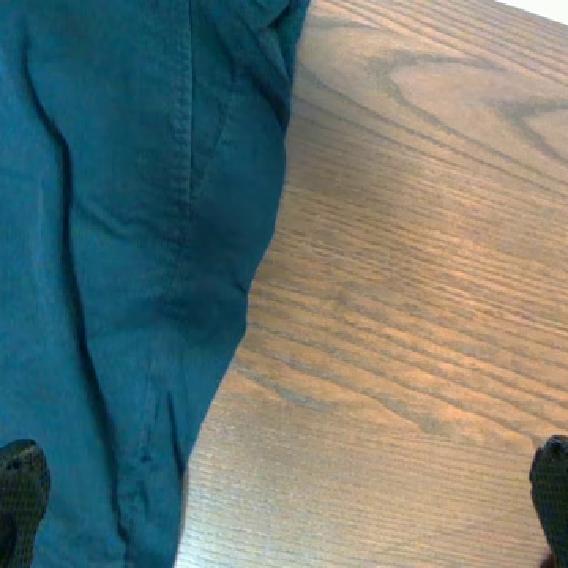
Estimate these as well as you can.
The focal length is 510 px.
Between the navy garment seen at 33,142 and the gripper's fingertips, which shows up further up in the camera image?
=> the navy garment seen at 33,142
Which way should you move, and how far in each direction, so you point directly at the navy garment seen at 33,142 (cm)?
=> left: 12.7, then up: 2.5
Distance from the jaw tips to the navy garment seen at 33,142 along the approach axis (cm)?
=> 18.5
